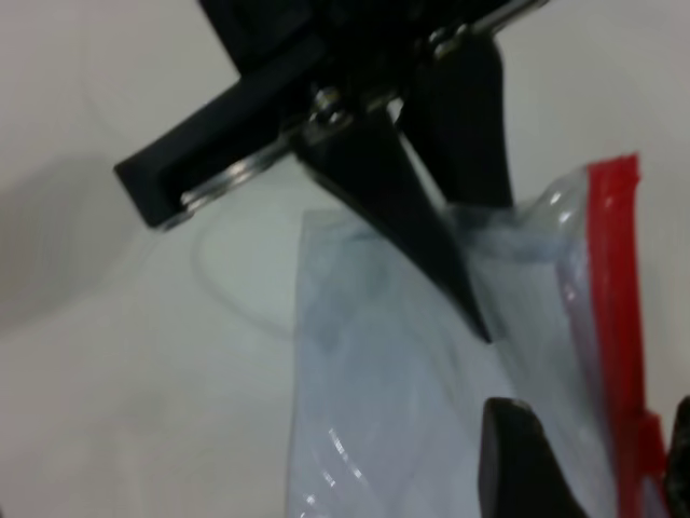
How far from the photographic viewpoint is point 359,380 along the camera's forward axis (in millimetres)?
339

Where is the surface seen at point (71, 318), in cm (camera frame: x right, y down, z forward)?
(-17.2, 3.5, 42.4)

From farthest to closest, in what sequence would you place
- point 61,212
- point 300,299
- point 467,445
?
point 61,212
point 300,299
point 467,445

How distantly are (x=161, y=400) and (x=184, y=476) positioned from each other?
47 millimetres

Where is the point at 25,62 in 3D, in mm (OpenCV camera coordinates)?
(-256, -165, 539)

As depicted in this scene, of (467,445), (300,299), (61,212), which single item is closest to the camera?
(467,445)

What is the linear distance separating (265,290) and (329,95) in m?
0.221

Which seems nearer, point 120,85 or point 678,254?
point 678,254

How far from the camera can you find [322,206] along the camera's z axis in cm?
39.9

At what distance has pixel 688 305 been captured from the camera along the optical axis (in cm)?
31.6

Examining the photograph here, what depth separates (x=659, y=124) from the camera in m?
0.356

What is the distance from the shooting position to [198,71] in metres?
0.476

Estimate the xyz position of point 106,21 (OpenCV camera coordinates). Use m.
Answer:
(-0.186, -0.195, 0.529)

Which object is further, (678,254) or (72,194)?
(72,194)

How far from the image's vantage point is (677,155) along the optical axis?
0.346 meters

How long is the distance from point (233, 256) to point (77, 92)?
8.30 inches

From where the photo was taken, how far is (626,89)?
370 millimetres

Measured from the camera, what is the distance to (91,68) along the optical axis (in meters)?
0.512

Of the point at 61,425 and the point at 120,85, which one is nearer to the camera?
the point at 61,425

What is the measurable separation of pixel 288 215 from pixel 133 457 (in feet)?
0.545

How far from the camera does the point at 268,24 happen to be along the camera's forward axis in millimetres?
169

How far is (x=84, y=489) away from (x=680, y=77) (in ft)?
1.323

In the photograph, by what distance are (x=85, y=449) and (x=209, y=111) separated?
277mm
